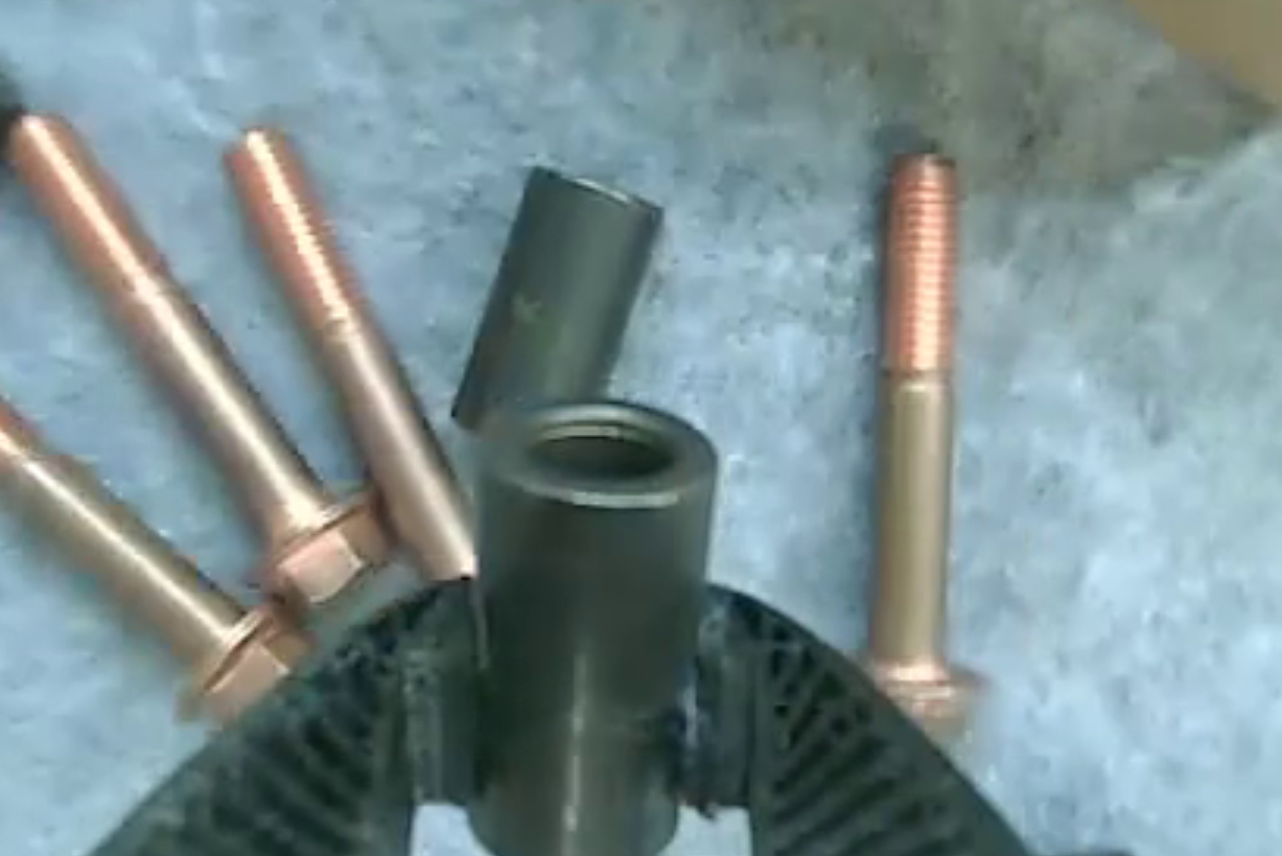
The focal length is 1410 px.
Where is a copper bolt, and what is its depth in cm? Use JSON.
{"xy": [321, 540], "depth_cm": 18.3}
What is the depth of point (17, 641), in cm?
19.7
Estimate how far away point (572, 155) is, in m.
0.188
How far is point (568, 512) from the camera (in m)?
0.105
